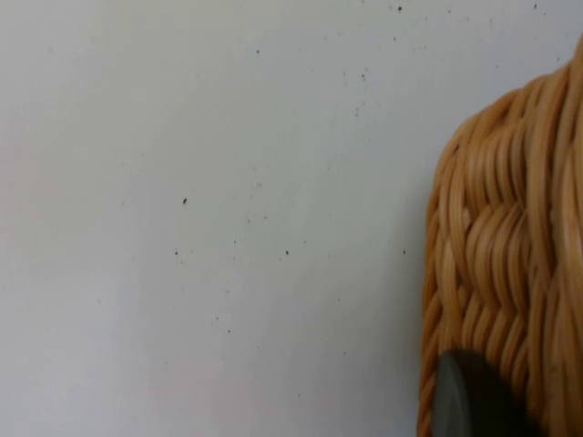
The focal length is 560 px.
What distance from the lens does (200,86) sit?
0.471ft

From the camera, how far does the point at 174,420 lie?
0.495ft

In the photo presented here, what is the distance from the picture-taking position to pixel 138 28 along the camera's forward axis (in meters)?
0.14

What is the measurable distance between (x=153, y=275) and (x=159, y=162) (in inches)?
1.13

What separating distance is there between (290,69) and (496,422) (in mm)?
104

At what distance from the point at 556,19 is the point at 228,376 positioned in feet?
0.52

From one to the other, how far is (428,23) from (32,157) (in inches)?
4.58

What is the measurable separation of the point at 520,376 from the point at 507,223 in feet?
0.10

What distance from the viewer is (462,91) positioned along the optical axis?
0.576 feet

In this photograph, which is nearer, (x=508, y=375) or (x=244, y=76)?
(x=508, y=375)

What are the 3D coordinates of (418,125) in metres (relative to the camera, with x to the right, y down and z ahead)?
(0.038, -0.032, 0.171)

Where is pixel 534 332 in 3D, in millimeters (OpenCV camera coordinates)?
(42, 18, 98)

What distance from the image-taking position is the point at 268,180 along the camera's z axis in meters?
0.15

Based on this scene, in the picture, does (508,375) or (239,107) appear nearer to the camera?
(508,375)

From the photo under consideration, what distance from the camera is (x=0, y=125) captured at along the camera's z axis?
0.13m

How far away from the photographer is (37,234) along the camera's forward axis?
0.436 ft

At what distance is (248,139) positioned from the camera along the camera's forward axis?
5.90 inches

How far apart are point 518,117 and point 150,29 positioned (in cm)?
8.9

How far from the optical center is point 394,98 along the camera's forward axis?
0.17 metres

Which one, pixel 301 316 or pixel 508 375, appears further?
pixel 301 316

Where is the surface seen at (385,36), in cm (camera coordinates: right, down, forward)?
(2.6, -5.5, 16.2)
